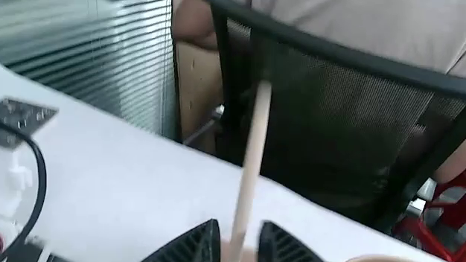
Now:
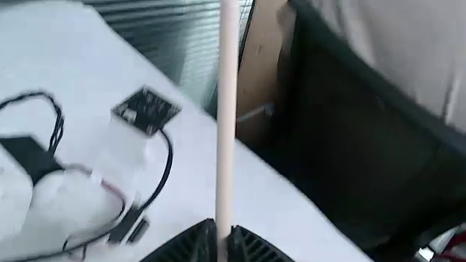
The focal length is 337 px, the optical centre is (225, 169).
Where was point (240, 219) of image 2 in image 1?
hidden
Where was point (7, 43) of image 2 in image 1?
out of view
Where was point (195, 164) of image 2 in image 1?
[155, 197]
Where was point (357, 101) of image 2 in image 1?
[311, 83]
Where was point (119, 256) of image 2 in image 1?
out of view
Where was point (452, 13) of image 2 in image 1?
out of view
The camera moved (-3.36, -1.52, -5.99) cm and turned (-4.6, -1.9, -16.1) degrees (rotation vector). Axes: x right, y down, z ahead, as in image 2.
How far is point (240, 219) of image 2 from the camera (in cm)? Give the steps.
In image 1: hidden, so can't triangulate
Depth ≈ 46.3 cm
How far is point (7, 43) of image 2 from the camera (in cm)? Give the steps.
In image 1: out of view, so can't triangulate
Depth ≈ 54.1 cm
